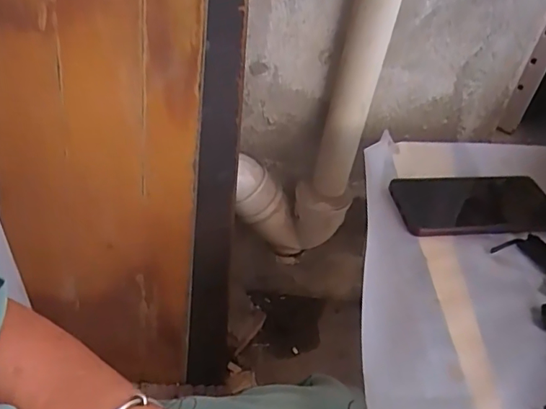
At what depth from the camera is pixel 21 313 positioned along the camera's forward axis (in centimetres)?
30.2

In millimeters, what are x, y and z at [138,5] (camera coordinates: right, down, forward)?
(-141, -210, 541)

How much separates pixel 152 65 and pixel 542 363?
472mm

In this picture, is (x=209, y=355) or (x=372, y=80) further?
(x=209, y=355)

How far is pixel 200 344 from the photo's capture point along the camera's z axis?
84.9cm

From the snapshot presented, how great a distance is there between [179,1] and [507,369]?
46.2 cm

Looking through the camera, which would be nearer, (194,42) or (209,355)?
(194,42)

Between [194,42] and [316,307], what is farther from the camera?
[316,307]

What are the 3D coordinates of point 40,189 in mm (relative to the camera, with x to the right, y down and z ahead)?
(-299, -19, 662)

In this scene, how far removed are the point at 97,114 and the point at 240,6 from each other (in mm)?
216

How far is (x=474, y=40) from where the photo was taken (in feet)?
1.991

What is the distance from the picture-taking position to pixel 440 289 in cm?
44.0

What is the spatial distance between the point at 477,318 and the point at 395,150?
234 millimetres

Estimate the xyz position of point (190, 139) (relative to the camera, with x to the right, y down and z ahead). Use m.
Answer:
(-0.098, -0.078, 0.613)

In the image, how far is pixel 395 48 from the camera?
24.56 inches

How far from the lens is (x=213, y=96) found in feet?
2.069

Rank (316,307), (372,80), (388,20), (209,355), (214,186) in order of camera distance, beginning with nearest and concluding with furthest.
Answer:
(388,20)
(372,80)
(214,186)
(209,355)
(316,307)

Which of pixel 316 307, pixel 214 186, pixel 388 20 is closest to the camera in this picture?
pixel 388 20

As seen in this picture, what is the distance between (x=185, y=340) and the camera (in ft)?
2.451

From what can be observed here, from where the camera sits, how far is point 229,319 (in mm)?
880

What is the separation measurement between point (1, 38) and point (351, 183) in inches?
19.28

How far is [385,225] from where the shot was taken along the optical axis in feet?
1.598

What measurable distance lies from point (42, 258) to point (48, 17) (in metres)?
0.317
